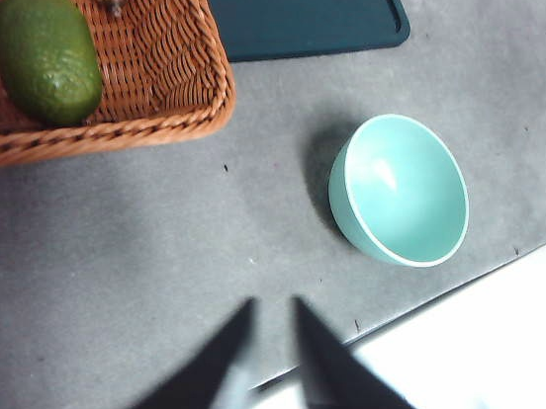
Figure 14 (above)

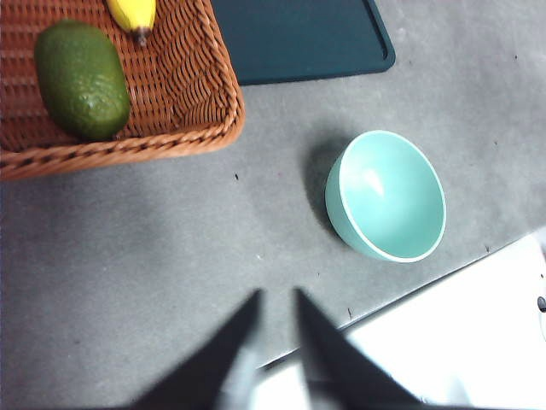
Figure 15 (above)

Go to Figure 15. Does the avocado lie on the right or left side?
left
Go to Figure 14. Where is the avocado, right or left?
left
